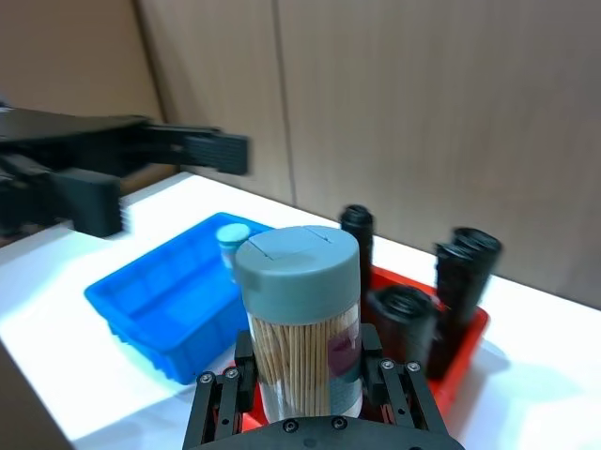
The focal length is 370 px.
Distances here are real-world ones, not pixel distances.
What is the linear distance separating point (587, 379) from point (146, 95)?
3.053 feet

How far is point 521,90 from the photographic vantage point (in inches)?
16.19

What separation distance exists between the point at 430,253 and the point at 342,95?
0.943 ft

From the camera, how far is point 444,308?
1.174 feet

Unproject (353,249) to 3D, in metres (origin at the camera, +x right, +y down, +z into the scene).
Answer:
(0.019, 0.009, 0.129)

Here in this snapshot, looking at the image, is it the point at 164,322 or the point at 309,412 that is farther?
the point at 164,322

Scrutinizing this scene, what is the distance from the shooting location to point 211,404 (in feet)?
0.437

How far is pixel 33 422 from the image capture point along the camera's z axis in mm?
816

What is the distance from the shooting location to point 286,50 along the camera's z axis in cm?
59.5

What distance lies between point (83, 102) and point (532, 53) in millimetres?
790

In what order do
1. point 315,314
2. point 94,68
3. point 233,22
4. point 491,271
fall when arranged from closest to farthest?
point 315,314
point 491,271
point 233,22
point 94,68

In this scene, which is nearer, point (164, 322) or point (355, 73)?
point (164, 322)

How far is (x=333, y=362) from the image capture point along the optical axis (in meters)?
0.131

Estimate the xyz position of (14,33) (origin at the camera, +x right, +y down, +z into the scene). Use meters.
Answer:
(-0.499, -0.338, 0.645)

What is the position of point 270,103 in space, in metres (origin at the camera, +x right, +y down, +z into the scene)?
(-0.051, -0.221, 0.668)

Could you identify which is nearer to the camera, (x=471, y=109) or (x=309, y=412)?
(x=309, y=412)

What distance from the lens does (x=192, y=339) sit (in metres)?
0.396

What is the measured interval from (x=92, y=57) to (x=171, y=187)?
0.311 meters

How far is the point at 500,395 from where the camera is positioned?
1.238 feet

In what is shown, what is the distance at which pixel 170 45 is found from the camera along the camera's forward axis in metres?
0.770

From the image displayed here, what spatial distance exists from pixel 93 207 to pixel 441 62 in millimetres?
461

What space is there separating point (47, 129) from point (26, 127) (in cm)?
1.2

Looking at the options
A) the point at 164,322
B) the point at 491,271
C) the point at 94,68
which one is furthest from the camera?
the point at 94,68
